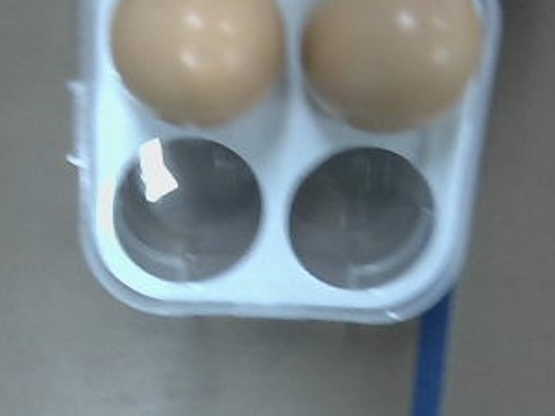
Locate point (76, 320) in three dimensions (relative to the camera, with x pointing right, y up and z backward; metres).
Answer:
(-0.065, -0.037, -0.276)

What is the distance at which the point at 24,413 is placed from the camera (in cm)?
28.4

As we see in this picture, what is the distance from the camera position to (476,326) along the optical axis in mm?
280

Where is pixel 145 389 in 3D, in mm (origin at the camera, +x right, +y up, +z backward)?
(-44, -61, -283)

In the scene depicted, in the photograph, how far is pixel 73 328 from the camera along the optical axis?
0.277 meters

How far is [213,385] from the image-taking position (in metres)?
0.284

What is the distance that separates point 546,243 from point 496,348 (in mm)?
39

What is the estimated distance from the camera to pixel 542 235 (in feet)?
0.893

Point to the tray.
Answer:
[276, 132]

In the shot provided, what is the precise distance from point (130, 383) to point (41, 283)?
45 mm

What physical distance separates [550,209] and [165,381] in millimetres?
137

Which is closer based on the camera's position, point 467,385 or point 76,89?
point 76,89

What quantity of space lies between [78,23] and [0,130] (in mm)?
40

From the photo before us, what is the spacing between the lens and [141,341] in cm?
27.9

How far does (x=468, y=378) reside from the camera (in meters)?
0.286

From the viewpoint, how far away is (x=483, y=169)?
0.265 meters
